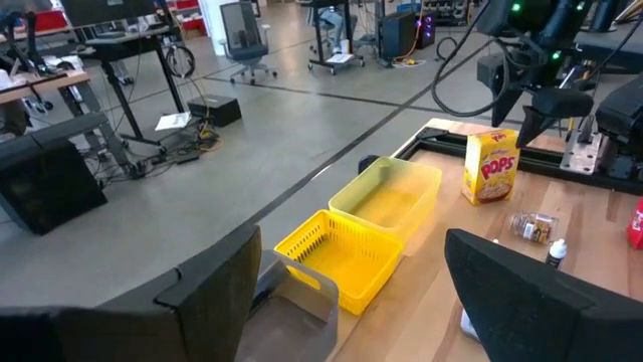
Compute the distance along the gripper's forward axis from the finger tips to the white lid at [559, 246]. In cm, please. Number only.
28.0
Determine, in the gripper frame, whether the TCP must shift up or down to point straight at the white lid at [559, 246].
down
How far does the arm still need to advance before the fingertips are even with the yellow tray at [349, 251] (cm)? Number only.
35.2
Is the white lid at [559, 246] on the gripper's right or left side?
right
